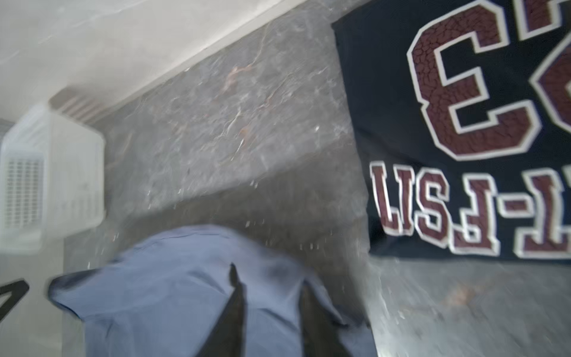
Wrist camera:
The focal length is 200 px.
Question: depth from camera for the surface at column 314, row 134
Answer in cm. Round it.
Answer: 24 centimeters.

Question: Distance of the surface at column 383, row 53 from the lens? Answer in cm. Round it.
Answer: 19 centimeters.

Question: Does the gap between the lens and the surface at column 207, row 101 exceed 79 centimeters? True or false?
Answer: False.

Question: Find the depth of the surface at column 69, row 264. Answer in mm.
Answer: 504 millimeters.

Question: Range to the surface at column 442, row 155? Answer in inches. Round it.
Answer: 6 inches.

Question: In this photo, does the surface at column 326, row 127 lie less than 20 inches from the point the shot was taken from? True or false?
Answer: True.

